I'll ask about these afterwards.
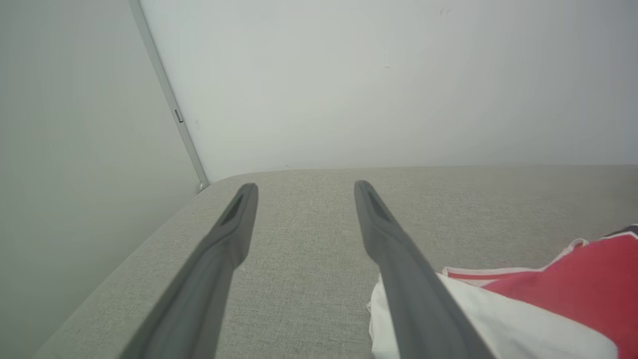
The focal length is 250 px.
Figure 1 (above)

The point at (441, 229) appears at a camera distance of 27.9 centimetres.
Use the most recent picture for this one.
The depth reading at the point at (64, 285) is 39.0 centimetres.
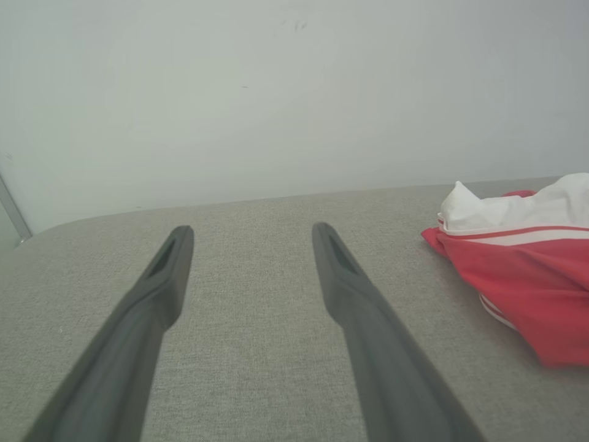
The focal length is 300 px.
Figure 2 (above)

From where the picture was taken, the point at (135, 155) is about 59.1 centimetres away.
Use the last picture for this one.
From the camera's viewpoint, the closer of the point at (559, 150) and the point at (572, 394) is the point at (572, 394).
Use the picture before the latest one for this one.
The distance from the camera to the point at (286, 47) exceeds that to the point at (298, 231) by 23.5 centimetres.
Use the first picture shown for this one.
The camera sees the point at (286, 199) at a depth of 39.3 centimetres.
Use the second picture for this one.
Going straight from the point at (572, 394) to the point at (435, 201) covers 27.5 centimetres.
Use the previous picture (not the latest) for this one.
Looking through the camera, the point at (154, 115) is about 59.3 centimetres away.
